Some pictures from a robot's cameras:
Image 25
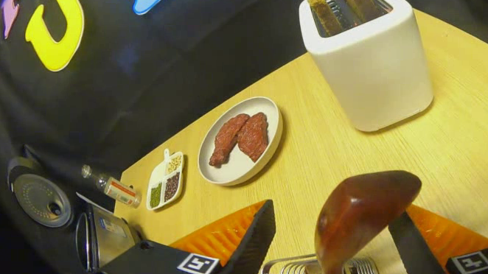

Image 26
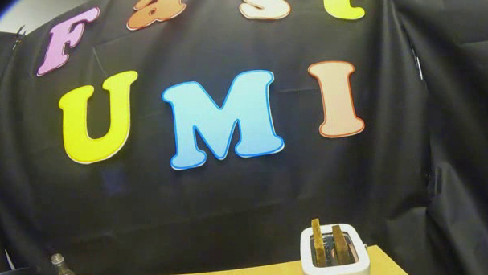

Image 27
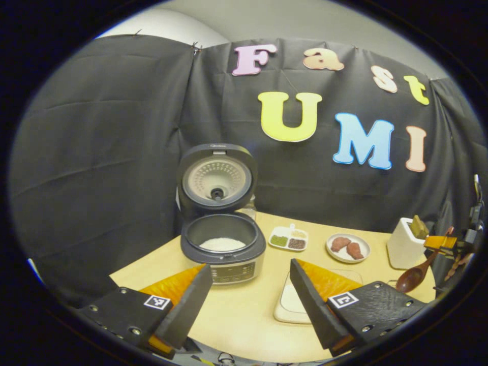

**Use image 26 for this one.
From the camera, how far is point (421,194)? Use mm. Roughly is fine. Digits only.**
709

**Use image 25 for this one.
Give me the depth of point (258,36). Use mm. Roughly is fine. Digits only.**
553

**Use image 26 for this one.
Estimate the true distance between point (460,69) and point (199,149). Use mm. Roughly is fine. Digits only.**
887

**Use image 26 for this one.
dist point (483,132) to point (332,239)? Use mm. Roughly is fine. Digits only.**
593

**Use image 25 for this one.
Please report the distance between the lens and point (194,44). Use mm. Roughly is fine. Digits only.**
568

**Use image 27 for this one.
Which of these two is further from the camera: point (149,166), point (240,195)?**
point (149,166)

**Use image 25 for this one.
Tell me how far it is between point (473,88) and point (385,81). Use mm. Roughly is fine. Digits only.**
148

